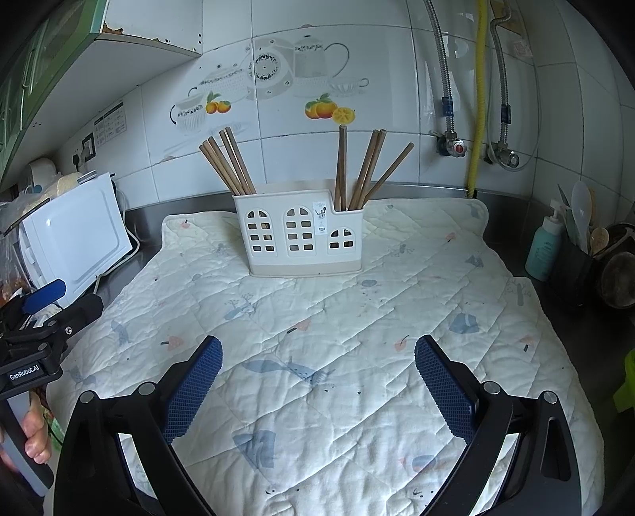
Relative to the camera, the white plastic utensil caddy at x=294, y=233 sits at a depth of 0.363 meters.
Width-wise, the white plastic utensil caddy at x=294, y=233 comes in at 0.187 meters.
